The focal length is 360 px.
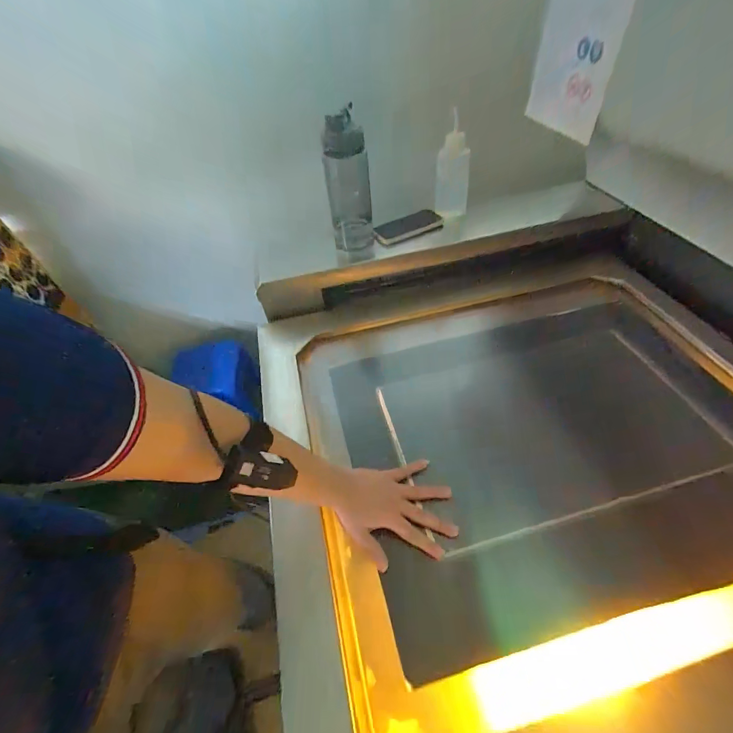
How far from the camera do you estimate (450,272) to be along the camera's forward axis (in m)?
0.848

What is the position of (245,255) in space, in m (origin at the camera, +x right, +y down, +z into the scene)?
(-0.294, -0.270, 0.885)

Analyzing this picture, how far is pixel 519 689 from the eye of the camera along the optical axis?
40.4 cm

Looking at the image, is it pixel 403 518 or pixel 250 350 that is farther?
pixel 250 350

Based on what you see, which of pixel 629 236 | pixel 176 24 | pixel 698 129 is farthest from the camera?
pixel 698 129

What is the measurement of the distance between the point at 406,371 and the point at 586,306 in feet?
1.509

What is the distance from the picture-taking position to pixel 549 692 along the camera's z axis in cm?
40.3

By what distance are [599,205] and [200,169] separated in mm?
1062

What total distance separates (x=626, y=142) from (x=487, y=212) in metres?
0.348

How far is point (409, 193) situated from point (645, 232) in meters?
0.517

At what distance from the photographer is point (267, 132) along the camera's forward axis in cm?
70.2

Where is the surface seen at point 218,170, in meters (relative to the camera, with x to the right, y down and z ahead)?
(-0.310, -0.411, 0.763)

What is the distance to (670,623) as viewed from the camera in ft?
1.412

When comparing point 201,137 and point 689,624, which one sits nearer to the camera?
point 689,624

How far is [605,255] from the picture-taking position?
816 mm

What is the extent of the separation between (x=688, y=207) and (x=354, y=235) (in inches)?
38.08

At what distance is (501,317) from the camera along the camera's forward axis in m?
0.825

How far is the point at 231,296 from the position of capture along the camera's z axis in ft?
2.955

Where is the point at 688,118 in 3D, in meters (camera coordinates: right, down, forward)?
(0.762, -0.587, 0.860)

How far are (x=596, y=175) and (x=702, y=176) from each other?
0.260 meters

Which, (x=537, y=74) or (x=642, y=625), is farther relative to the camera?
(x=537, y=74)

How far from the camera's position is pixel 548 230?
2.718 ft

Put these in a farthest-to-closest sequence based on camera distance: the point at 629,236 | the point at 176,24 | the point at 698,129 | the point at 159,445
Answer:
1. the point at 698,129
2. the point at 629,236
3. the point at 176,24
4. the point at 159,445
